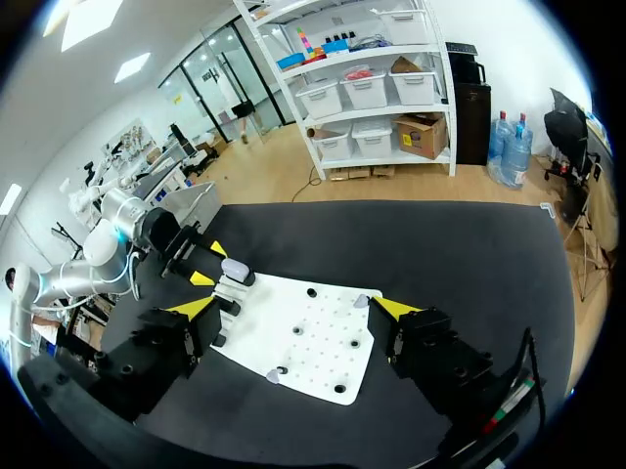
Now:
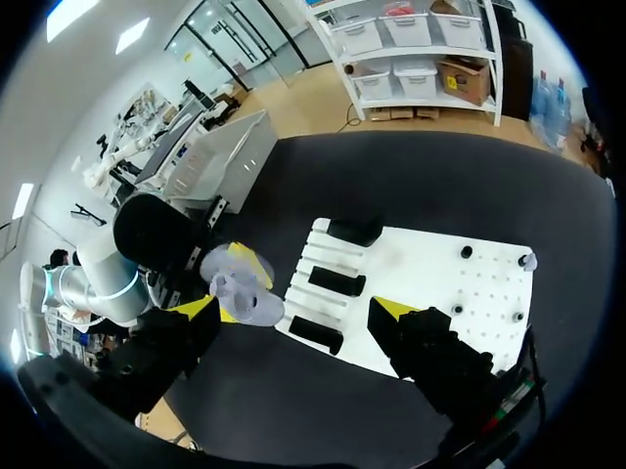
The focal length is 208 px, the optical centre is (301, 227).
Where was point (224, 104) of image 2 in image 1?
[204, 153]
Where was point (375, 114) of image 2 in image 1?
[334, 174]
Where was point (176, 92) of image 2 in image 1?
[162, 133]
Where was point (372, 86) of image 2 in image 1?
[331, 148]
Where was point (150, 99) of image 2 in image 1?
[137, 135]
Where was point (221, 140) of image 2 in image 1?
[183, 198]
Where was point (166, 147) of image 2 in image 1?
[147, 187]
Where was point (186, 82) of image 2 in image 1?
[172, 126]
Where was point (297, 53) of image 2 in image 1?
[276, 109]
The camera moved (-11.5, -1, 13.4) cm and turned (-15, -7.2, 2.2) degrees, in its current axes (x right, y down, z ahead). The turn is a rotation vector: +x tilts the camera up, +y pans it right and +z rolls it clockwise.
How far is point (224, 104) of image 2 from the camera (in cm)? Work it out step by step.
Same point in image 1: (204, 153)
Lens distortion: too large to triangulate
Depth by eye ≈ 294.6 cm
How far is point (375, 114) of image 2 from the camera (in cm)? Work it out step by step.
Same point in image 1: (334, 174)
Lens distortion: too large to triangulate
Depth by eye ≈ 138.6 cm
